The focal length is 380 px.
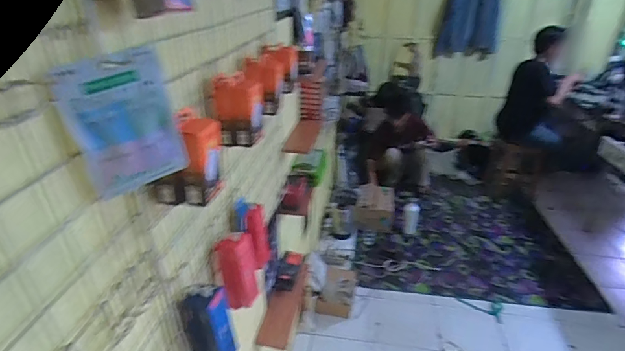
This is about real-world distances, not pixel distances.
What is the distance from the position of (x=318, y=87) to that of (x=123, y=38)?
1060 millimetres

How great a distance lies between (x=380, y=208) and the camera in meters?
2.605

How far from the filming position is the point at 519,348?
1.761 m

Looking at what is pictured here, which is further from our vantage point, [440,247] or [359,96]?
[359,96]

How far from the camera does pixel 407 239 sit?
253.6 cm

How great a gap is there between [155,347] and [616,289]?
8.209ft

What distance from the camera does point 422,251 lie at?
2.390 metres

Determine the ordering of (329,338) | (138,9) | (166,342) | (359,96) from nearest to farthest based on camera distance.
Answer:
(138,9)
(166,342)
(329,338)
(359,96)

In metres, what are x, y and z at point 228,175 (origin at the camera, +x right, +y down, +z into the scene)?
(-0.179, -0.001, 0.816)

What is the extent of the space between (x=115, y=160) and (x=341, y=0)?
5.614 feet

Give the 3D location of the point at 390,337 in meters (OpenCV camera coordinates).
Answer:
(0.367, 0.762, 1.800)

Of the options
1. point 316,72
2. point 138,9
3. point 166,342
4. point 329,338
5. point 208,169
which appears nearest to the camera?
point 138,9

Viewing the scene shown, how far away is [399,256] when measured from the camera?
238.2cm

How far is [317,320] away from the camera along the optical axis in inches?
73.18

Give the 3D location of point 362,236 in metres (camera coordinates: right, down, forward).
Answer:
(0.326, 0.394, 2.491)

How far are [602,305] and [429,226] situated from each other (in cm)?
101.0

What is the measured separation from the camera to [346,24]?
2.245m

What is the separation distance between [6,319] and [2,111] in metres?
0.173

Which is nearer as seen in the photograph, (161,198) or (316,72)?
(161,198)

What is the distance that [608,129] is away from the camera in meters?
2.189

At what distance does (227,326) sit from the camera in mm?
656

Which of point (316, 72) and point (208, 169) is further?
point (316, 72)

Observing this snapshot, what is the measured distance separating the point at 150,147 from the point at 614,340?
2242 mm
